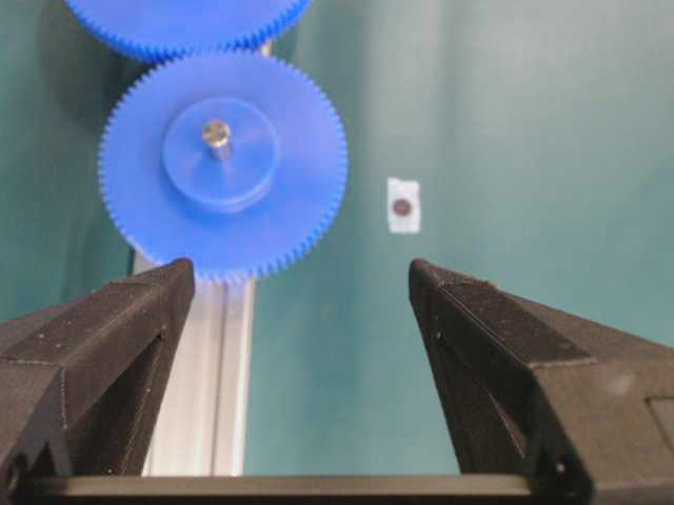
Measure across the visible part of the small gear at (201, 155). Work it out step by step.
True size ≈ 12.8 cm
Edge pixels: (107, 125), (340, 201)
Apparent size = sqrt((340 - 107)^2 + (201 - 125)^2) = 245 px
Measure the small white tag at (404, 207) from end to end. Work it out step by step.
True size ≈ 3.3 cm
Edge pixels: (404, 181), (404, 233)
Apparent size = 233 - 181 = 52 px
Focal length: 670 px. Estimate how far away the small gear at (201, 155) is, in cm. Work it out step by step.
Depth = focal length * true size / apparent size = 670 * 12.8 / 245 = 35.0 cm
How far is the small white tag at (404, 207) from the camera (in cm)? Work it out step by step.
Depth = focal length * true size / apparent size = 670 * 3.3 / 52 = 42.5 cm
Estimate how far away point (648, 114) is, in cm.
43.4
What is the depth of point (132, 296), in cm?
13.0
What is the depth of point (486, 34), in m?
0.446
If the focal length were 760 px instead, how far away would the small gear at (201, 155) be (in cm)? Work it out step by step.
Depth = focal length * true size / apparent size = 760 * 12.8 / 245 = 39.7 cm
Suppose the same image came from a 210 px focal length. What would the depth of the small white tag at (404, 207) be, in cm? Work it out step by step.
Depth = focal length * true size / apparent size = 210 * 3.3 / 52 = 13.3 cm
